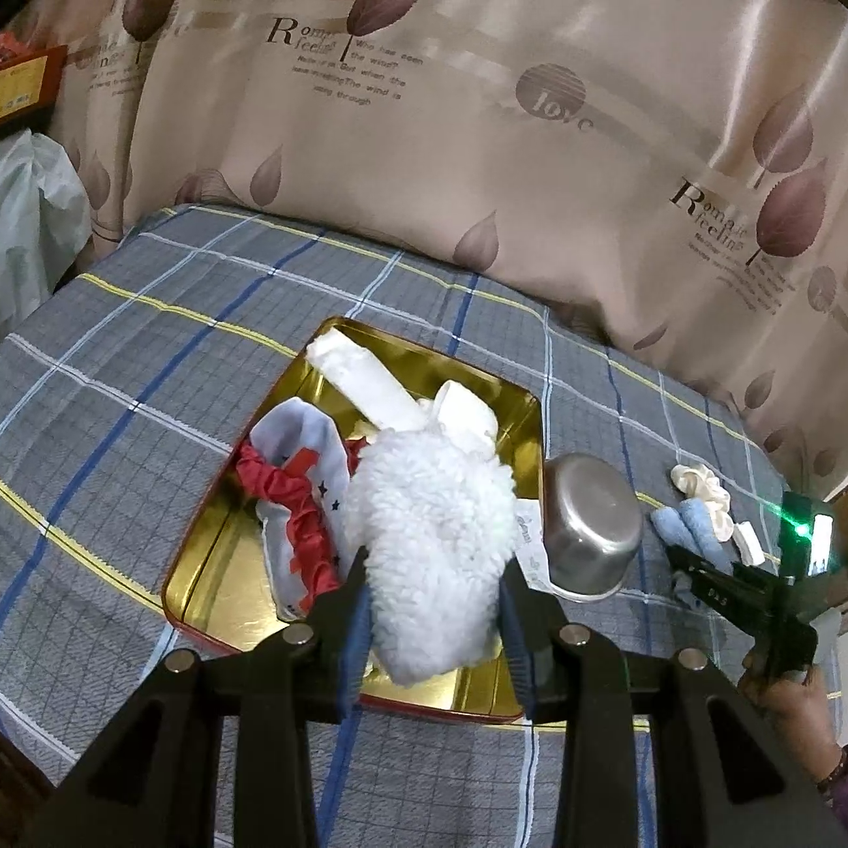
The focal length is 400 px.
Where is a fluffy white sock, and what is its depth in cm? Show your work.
Location: (434, 522)
Opposite edges: (365, 549), (515, 511)
Apparent span = √((515 − 365)² + (549 − 511)²) = 155 px
True span ≈ 4.3 cm
Depth = focal length × true span / apparent span = 400 × 4.3 / 155 = 11.1 cm
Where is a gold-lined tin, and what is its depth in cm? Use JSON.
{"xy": [212, 567], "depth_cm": 18.7}
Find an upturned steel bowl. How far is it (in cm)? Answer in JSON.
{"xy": [591, 528], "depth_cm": 25.2}
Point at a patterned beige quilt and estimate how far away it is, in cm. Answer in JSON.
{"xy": [506, 163], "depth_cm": 36.8}
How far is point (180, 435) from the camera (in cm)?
22.7
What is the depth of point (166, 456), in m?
0.21
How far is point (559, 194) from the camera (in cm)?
38.8
